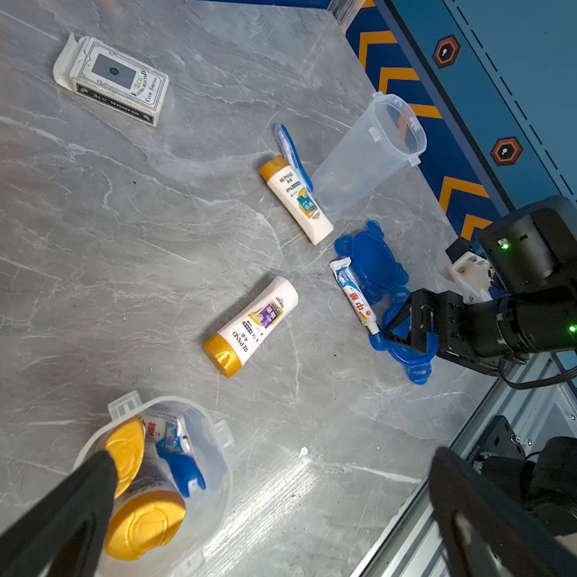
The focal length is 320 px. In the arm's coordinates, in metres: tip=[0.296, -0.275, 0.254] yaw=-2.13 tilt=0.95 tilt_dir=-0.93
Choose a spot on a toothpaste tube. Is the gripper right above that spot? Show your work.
Toothpaste tube: pixel (344, 275)
Spot straight below the gripper: (178, 443)
Offset right in the picture ~ 0.215 m
Offset up in the picture ~ 0.186 m
Picture right, in the arm's axes = (cos(yaw), sin(yaw)) = (cos(-2.13), sin(-2.13)) = (-0.531, -0.848)
Picture up, in the arm's axes = (-sin(yaw), cos(yaw)) = (0.848, -0.531)
Move = offset right * picture right + offset up * picture up = 0.215 * (-0.531, -0.848) + 0.186 * (0.848, -0.531) = (0.044, -0.281) m
Goal = tip + move = (0.296, -0.275) + (0.044, -0.281) = (0.340, -0.556) m
Length of the move = sqrt(0.044**2 + (-0.281)**2) = 0.284 m
Lined up (within 0.02 m)? 0.284 >= 0.02, so no
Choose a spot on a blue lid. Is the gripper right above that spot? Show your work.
Blue lid: pixel (379, 271)
Spot straight below the gripper: (178, 443)
Offset right in the picture ~ 0.279 m
Offset up in the picture ~ 0.203 m
Picture right, in the arm's axes = (cos(yaw), sin(yaw)) = (cos(-2.13), sin(-2.13)) = (-0.531, -0.848)
Picture up, in the arm's axes = (-sin(yaw), cos(yaw)) = (0.848, -0.531)
Move = offset right * picture right + offset up * picture up = 0.279 * (-0.531, -0.848) + 0.203 * (0.848, -0.531) = (0.024, -0.344) m
Goal = tip + move = (0.296, -0.275) + (0.024, -0.344) = (0.320, -0.619) m
Length of the move = sqrt(0.024**2 + (-0.344)**2) = 0.345 m
Lined up (within 0.02 m)? 0.345 >= 0.02, so no
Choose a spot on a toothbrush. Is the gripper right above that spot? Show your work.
Toothbrush: pixel (286, 145)
Spot straight below the gripper: (178, 443)
Offset right in the picture ~ 0.127 m
Offset up in the picture ~ 0.353 m
Picture right, in the arm's axes = (cos(yaw), sin(yaw)) = (cos(-2.13), sin(-2.13)) = (-0.531, -0.848)
Picture up, in the arm's axes = (-sin(yaw), cos(yaw)) = (0.848, -0.531)
Move = offset right * picture right + offset up * picture up = 0.127 * (-0.531, -0.848) + 0.353 * (0.848, -0.531) = (0.232, -0.295) m
Goal = tip + move = (0.296, -0.275) + (0.232, -0.295) = (0.528, -0.570) m
Length of the move = sqrt(0.232**2 + (-0.295)**2) = 0.375 m
Lined up (within 0.02 m)? 0.375 >= 0.02, so no
